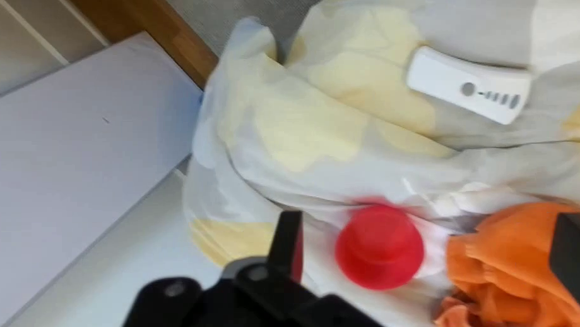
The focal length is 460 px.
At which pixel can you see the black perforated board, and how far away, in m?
black perforated board not visible
From the camera's viewpoint, is the surface at column 527, row 133 closer in than the surface at column 9, row 30?
yes
Estimate, in the real 3D scene, the distance from the red bowl @ column 380, row 248 to the surface at column 125, row 184. (Unit: m)
0.71 meters
Check which of the surface at column 163, row 62 and the surface at column 252, row 78 is farther from the camera.
the surface at column 163, row 62
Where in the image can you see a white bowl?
not in frame
